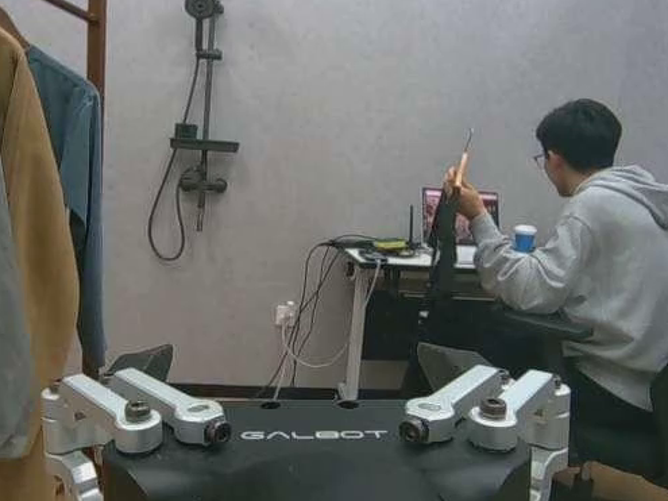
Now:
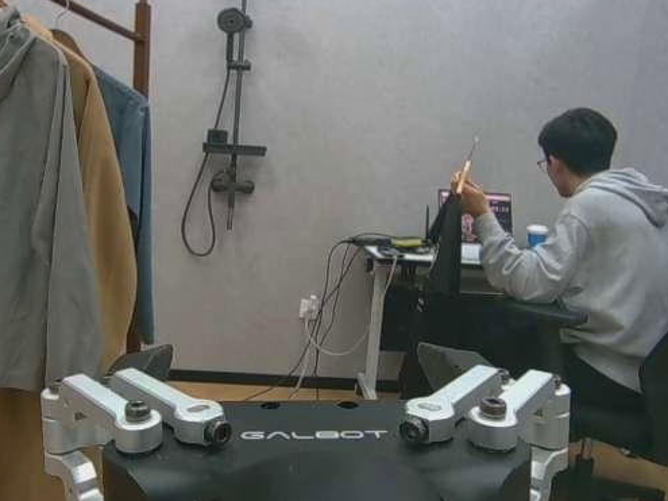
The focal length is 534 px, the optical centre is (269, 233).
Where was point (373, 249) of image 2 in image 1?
[354, 252]
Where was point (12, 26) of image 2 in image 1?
out of view
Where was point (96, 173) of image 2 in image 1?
[25, 171]
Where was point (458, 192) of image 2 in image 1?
[451, 190]
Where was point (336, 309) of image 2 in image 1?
[315, 317]
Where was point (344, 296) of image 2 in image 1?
[323, 302]
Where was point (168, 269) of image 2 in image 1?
[133, 275]
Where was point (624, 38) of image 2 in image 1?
[612, 29]
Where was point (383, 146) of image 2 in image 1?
[364, 142]
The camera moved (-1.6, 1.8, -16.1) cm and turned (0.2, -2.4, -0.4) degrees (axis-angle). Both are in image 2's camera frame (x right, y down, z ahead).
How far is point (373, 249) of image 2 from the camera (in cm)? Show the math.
Same point in image 1: (354, 252)
Lens distortion: small
Corrected for the turn = (354, 252) rotated by (-0.2, 2.4, 0.4) degrees = (377, 255)
Disparity in y = 255 - 249 = 6 px, too small to triangulate
Depth ≈ 210.6 cm
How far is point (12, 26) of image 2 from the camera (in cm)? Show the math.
Same point in image 1: out of view, so can't triangulate
Depth ≈ 91.9 cm
